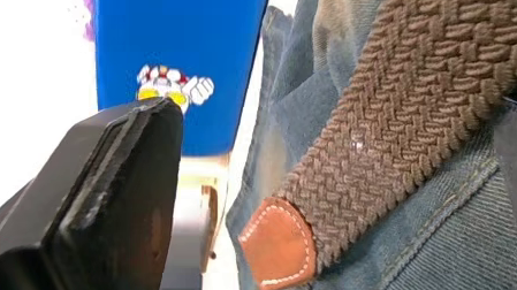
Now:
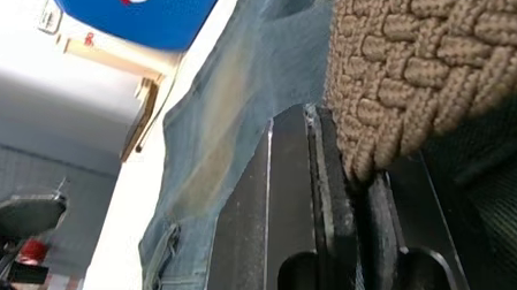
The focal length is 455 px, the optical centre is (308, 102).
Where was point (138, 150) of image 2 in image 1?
[213, 256]
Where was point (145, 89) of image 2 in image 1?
[206, 196]
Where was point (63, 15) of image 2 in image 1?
hidden
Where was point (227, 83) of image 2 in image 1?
[266, 169]
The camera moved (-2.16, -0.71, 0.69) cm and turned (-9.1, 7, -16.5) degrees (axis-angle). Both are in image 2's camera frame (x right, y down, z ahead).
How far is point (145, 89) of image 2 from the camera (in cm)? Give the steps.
Same point in image 1: (206, 196)
Lens distortion: small
Without the rotation = (206, 196) rotated by (9.1, -7, 16.5) degrees = (135, 84)
Parallax in x = 135 − 145 = -10 px
Pixels from centre = 135 − 308 = -173 px
Depth = (focal length × move right − pixels from centre × move ahead) ÷ parallax = (455 × (-2.16) − (-173) × 0.69) ÷ (-10) = (-982.8 − (-119.37)) ÷ (-10) = -863.43 ÷ (-10) = 86.3 cm
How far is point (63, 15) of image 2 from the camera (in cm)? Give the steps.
Same point in image 1: hidden, so can't triangulate
Depth ≈ 68.7 cm
